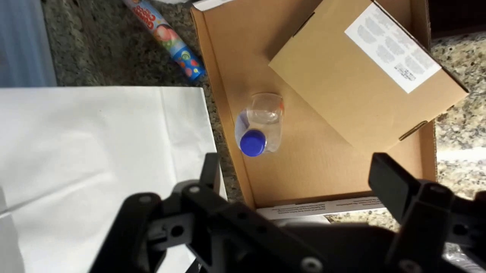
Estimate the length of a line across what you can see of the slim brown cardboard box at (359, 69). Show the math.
True size: about 21.9 cm
Endpoints: (308, 20), (416, 124)
Size in pixels = sqrt((416 - 308)^2 + (124 - 20)^2) = 150 px
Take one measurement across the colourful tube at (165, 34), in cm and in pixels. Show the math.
True size: about 3.0 cm
Endpoints: (158, 41), (172, 29)
Size in pixels = sqrt((172 - 158)^2 + (41 - 29)^2) = 18 px
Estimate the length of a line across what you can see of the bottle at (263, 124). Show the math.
True size: about 6.4 cm
Endpoints: (235, 123), (281, 126)
Size in pixels = sqrt((281 - 235)^2 + (126 - 123)^2) = 46 px
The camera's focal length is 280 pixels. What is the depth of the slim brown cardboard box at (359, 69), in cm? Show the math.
Depth = focal length * true size / size in pixels = 280 * 21.9 / 150 = 40.9 cm
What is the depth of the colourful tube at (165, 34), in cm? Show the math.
Depth = focal length * true size / size in pixels = 280 * 3.0 / 18 = 46.7 cm
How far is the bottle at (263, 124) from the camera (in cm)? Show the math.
Depth = focal length * true size / size in pixels = 280 * 6.4 / 46 = 39.0 cm
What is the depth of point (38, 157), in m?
0.19
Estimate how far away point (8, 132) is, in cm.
17.2
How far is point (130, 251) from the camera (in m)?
0.08
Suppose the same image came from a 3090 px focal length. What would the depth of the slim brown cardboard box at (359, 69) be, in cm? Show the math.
Depth = focal length * true size / size in pixels = 3090 * 21.9 / 150 = 451.1 cm
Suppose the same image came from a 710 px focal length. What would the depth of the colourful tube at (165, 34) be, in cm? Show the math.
Depth = focal length * true size / size in pixels = 710 * 3.0 / 18 = 118.3 cm
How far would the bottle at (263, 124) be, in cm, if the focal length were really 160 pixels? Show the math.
Depth = focal length * true size / size in pixels = 160 * 6.4 / 46 = 22.3 cm
